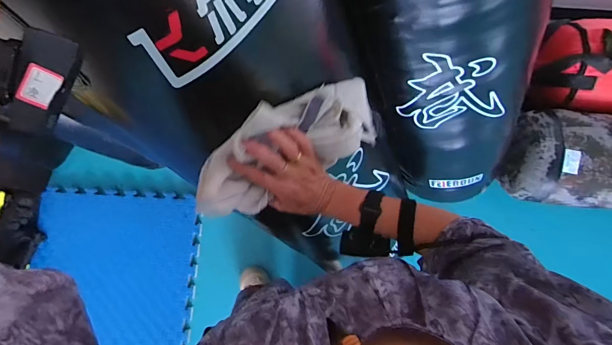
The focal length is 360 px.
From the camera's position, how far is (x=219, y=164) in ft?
1.535

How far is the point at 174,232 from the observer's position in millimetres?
1472

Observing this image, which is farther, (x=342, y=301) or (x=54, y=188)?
(x=54, y=188)

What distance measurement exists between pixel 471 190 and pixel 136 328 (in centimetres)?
137.9

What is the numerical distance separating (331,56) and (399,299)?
39.6 cm

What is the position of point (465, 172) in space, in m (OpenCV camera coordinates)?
(0.548, 0.001, 1.237)

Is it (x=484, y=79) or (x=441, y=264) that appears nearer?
(x=441, y=264)

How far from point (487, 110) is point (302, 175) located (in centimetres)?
63.0

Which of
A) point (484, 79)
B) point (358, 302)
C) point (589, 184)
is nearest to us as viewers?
point (358, 302)

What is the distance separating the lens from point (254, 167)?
48.1cm

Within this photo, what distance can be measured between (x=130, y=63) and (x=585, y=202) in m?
1.573

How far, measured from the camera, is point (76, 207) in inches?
58.72

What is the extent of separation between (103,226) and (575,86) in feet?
6.466

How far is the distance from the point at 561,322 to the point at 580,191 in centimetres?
132.6

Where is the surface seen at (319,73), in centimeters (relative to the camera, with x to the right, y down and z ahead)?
(2.0, -14.8, 53.6)

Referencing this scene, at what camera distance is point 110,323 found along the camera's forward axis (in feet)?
4.626

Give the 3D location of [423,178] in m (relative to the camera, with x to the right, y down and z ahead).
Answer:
(0.416, 0.023, 1.268)

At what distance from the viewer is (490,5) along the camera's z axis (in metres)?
0.674

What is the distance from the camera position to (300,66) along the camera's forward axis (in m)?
0.501

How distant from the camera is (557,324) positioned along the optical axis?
0.886 ft

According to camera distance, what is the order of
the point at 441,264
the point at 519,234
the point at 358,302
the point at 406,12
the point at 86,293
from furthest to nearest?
1. the point at 519,234
2. the point at 86,293
3. the point at 406,12
4. the point at 441,264
5. the point at 358,302

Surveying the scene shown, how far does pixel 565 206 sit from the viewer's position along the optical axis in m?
1.392

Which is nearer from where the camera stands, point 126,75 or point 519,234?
point 126,75
